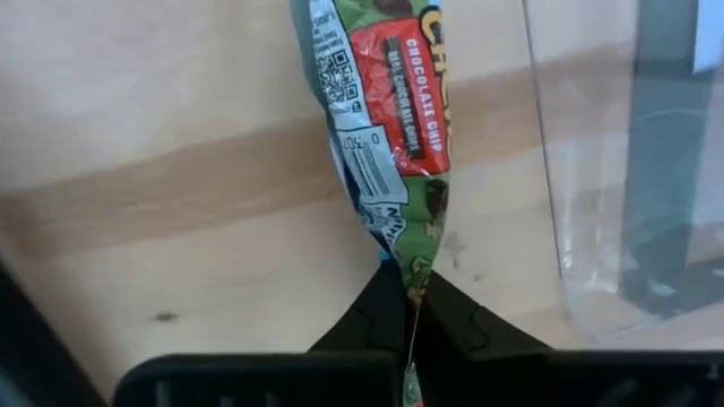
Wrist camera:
the depth at the green chocolate chip granola bar at x=385, y=107? Round it.
=> 3 inches
Not the pixel distance, the real one: how far is the green chocolate chip granola bar at x=385, y=107 from the spot at x=551, y=120? Round it.
=> 3 inches
how far away is the spot at x=304, y=275 from the camera in this shot
Round it.
=> 5 inches
How far off is the spot at x=154, y=208 from the spot at x=697, y=153? Round it.
=> 7 inches
